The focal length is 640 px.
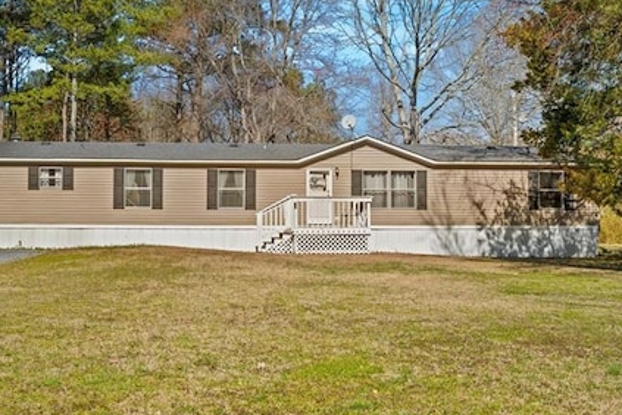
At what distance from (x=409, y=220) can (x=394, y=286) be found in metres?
8.63

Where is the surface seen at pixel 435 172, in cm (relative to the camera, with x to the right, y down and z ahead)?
(360, -100, 1896)

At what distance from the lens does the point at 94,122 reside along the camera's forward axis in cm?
2834

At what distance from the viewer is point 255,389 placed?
434 cm

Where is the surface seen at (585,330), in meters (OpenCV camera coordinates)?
(2.80, 1.26, 6.82)

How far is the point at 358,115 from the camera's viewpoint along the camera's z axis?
103ft

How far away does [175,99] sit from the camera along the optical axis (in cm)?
2922

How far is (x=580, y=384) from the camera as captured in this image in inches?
184

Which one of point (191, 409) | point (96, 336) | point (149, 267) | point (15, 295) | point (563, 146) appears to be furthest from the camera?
point (563, 146)

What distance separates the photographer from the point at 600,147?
589 inches

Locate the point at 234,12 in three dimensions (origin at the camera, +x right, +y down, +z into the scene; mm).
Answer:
(-3069, -7806, 25539)

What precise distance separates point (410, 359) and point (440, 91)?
23.8m

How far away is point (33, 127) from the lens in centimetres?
2601

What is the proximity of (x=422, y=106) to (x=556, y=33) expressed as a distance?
16236 mm

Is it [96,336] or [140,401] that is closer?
[140,401]

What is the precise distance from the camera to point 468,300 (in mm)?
8879

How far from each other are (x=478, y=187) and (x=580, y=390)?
49.4ft

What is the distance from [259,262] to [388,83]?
1815 cm

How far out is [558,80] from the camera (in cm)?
1541

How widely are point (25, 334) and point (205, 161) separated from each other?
39.9 ft

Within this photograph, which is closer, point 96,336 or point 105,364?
point 105,364

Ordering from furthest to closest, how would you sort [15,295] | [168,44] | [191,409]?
[168,44] > [15,295] > [191,409]

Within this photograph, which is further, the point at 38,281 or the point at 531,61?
the point at 531,61
